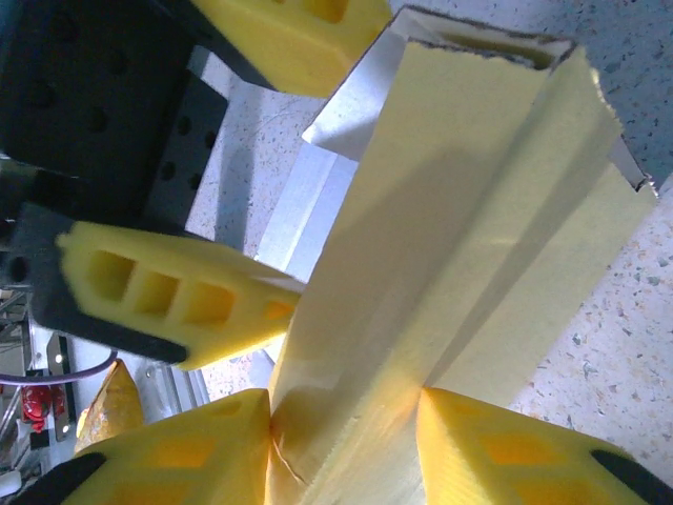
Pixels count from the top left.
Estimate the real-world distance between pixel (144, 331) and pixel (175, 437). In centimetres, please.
3.0 centimeters.
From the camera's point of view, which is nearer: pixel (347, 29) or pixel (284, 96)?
Pixel (347, 29).
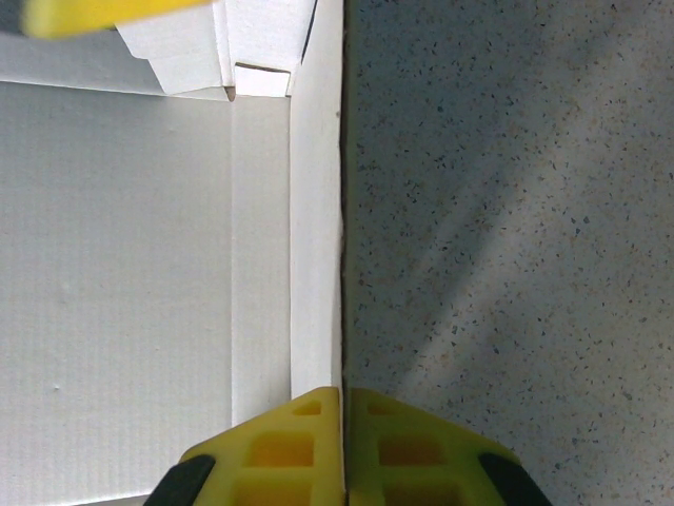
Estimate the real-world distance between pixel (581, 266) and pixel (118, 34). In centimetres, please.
27.8 centimeters.
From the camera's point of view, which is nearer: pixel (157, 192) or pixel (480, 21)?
Pixel (157, 192).
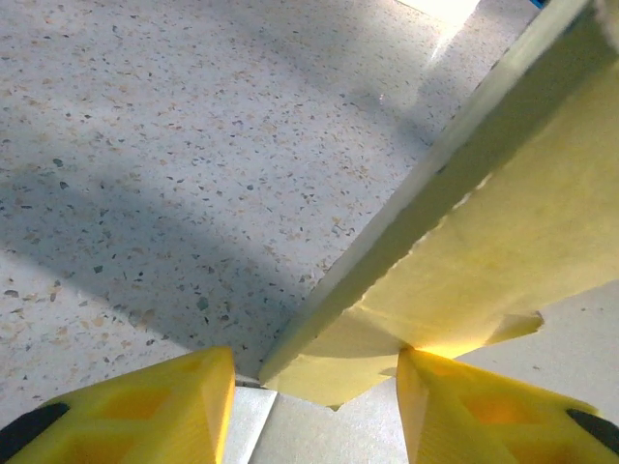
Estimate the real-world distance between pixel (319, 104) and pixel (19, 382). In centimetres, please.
19.9 centimeters.
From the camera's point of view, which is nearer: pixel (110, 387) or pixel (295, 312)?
Pixel (110, 387).
